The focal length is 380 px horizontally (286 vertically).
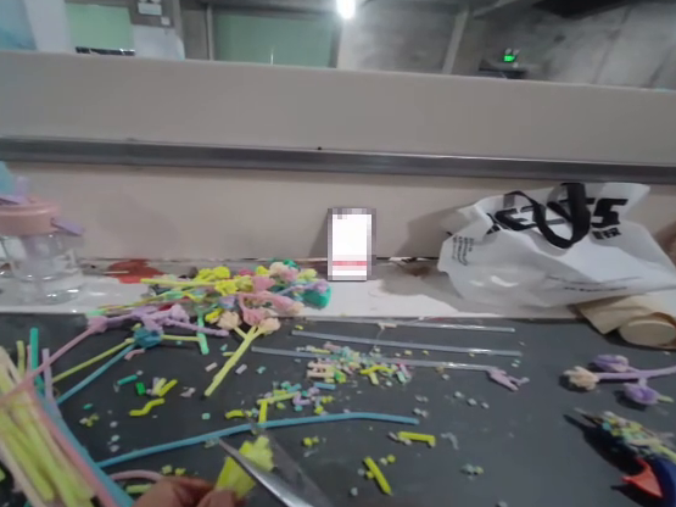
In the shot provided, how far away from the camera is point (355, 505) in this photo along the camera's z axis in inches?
11.04

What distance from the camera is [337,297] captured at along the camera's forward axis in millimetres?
622

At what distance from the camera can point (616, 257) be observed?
0.626 m

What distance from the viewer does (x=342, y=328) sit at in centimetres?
53.2

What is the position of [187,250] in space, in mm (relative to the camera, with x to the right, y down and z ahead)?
(-289, -6, 701)

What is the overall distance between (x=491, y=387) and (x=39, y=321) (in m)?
0.599

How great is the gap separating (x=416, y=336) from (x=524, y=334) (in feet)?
0.543

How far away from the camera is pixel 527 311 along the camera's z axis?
0.622m

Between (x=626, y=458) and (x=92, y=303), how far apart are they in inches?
26.52

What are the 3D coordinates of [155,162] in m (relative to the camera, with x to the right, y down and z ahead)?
(-0.270, -0.176, 0.547)

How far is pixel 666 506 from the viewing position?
30.5 cm

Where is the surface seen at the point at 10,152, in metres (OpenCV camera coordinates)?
(-0.456, -0.186, 0.495)

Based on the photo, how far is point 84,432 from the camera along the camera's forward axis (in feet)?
1.026

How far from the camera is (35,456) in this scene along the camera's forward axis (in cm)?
26.6

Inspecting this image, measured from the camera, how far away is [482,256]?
0.639 m

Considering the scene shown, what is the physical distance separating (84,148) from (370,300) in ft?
1.695
